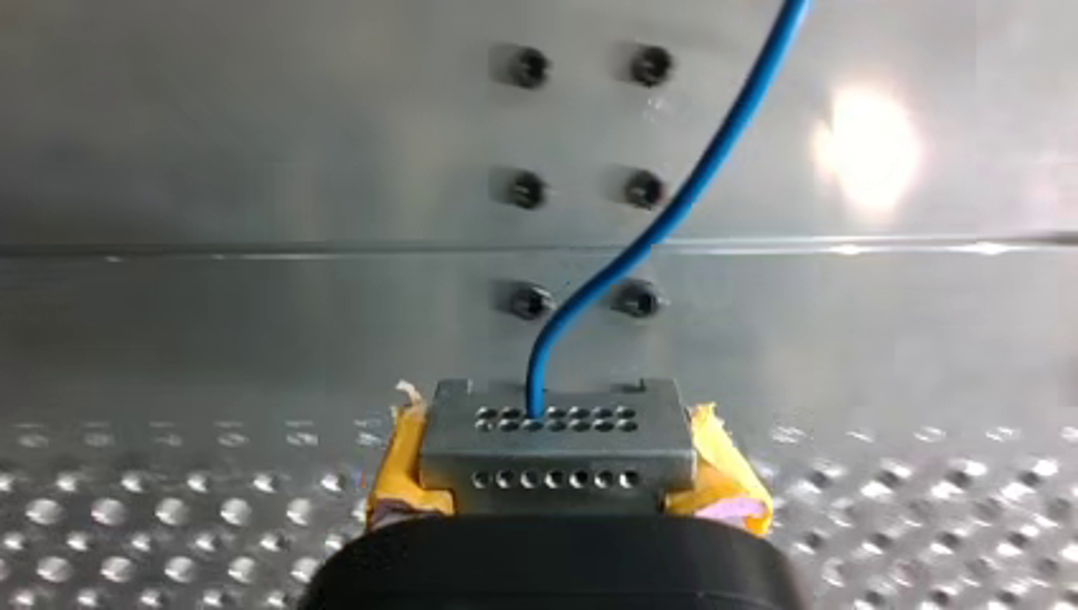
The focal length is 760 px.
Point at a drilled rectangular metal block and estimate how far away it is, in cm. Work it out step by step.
Position in the image: (596, 458)
Endpoints: (423, 446), (690, 446)
Size in the image = 690 - 423 = 267 px
Actual size ≈ 3.9 cm
Distance = focal length · actual size / size in the image = 760 · 3.9 / 267 = 11.1 cm
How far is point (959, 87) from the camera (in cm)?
19.1
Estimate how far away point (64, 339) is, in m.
0.218
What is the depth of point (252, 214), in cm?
20.6
